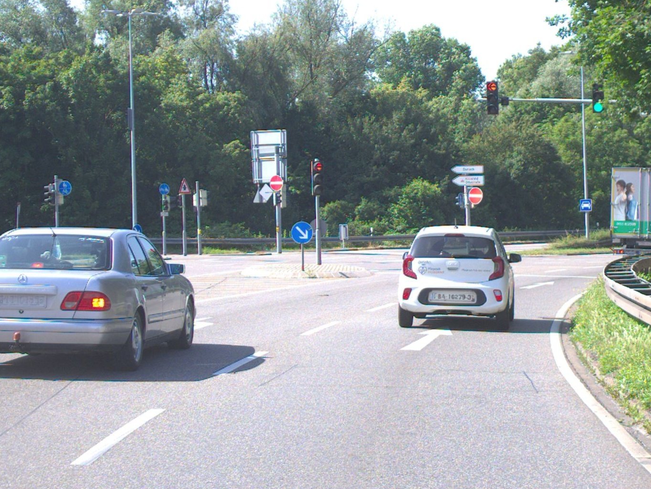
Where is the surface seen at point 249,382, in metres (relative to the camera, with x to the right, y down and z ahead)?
(-0.74, 1.34, 16.05)

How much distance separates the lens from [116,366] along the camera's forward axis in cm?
1552

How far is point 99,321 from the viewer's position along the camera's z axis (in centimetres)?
1500

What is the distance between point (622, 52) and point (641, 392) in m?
15.9

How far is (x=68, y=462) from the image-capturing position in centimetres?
1058

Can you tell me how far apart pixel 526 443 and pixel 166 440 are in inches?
101

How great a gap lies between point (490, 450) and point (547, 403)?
306 centimetres

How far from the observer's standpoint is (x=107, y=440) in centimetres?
1157

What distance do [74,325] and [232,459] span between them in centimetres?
445

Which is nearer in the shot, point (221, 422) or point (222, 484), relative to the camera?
point (222, 484)

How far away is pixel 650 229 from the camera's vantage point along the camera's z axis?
2386 inches

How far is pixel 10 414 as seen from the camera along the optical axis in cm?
1322

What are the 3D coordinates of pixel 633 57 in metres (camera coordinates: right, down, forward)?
(5.44, -3.27, 28.81)

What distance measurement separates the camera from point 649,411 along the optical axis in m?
13.4

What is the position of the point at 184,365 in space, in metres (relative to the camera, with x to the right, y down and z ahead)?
(-1.55, 1.31, 18.01)

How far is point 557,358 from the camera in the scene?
781 inches

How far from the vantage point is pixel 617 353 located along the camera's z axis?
59.0ft

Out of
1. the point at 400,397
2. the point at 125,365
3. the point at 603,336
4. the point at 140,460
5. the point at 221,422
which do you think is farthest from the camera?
the point at 603,336

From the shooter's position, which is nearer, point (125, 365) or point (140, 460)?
point (140, 460)

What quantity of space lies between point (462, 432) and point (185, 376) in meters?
4.96

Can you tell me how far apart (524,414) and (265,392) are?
2642 mm

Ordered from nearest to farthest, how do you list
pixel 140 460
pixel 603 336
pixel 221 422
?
pixel 140 460 → pixel 221 422 → pixel 603 336

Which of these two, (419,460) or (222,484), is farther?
(419,460)
